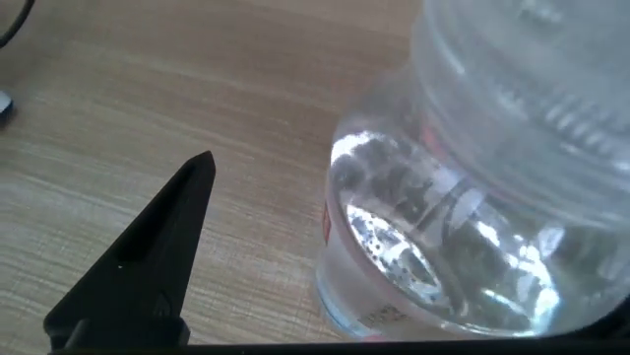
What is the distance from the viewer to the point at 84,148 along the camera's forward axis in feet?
0.75

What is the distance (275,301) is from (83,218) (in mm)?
134

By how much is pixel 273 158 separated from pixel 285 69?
0.09m

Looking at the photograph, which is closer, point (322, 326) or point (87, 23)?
point (322, 326)

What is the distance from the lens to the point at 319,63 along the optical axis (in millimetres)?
276

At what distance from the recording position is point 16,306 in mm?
179

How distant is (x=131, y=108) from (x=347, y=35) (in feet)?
0.64

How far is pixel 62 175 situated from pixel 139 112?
0.07 m

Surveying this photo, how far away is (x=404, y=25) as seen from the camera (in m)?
0.30

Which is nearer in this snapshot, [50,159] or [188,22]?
[50,159]

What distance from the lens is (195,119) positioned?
0.801 ft

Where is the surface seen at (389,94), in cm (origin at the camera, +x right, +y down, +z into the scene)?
(6.4, -6.8, 26.9)

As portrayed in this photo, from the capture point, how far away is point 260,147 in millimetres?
235

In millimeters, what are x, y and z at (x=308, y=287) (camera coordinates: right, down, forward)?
(-3, 66, 190)

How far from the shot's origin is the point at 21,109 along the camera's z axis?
0.24m

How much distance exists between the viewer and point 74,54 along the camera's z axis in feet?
0.89

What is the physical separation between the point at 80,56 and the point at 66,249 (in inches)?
6.76

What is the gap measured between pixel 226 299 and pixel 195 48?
0.21 meters

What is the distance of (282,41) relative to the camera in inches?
11.30

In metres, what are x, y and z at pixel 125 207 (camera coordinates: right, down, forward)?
(-0.123, 0.021, 0.209)

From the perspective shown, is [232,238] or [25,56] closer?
[232,238]
